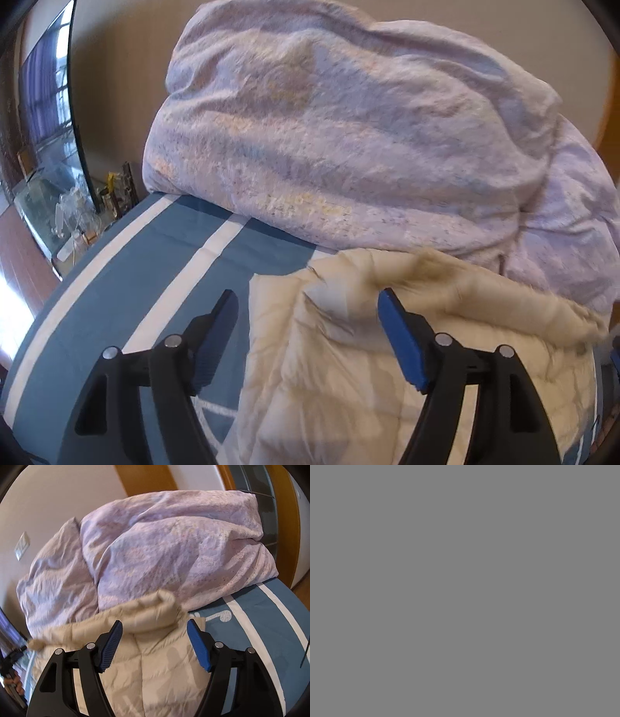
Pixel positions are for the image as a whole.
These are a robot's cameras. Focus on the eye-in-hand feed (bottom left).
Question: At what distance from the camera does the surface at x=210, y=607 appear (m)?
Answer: 0.272

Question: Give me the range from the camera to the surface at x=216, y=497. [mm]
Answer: 203

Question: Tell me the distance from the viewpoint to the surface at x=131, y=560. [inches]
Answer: 9.7

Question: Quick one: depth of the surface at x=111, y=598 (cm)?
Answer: 31.3

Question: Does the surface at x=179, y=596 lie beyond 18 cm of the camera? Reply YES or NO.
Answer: YES

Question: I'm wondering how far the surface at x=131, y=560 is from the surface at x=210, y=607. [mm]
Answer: 214

